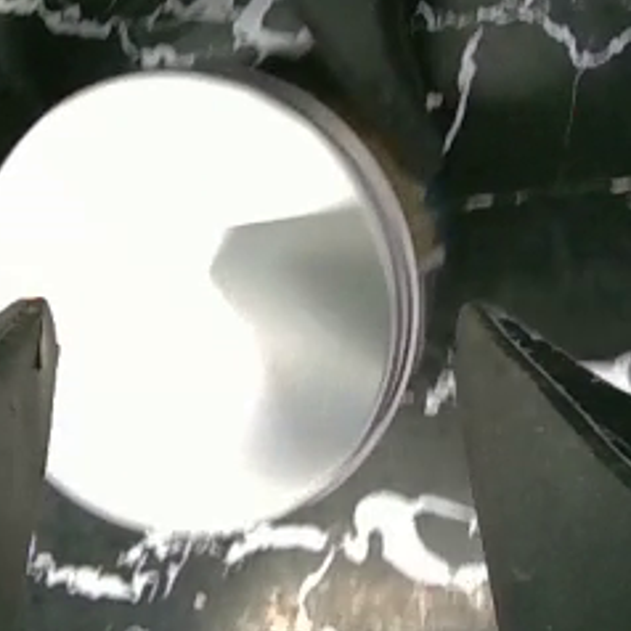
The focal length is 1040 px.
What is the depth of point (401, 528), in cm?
24.5
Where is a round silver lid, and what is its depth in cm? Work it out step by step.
Position in the image: (216, 245)
Opposite edges: (95, 86), (305, 500)
Size in pixels = √((305 − 95)² + (500 − 86)²) = 464 px
True size ≈ 8.0 cm
Depth = focal length × true size ÷ size in pixels = 1040 × 8.0 ÷ 464 = 17.9 cm
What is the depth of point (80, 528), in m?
0.27
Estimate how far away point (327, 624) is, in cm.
25.2
